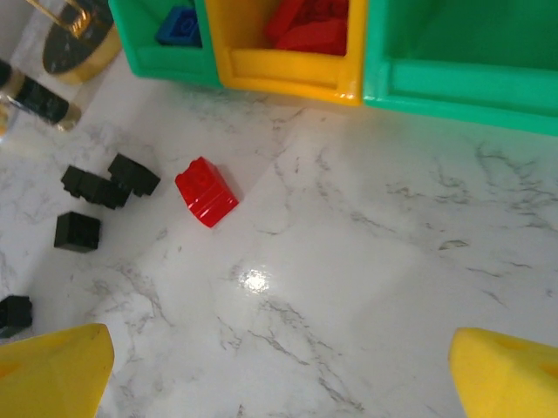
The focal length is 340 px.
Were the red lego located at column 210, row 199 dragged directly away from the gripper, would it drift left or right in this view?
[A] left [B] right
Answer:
A
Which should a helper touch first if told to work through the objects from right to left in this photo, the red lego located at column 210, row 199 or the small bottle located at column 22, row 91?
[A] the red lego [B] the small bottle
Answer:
A
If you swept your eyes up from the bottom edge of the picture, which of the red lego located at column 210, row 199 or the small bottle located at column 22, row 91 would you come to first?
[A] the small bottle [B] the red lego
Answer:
B
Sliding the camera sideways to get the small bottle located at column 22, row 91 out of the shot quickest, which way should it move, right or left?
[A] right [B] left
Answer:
A
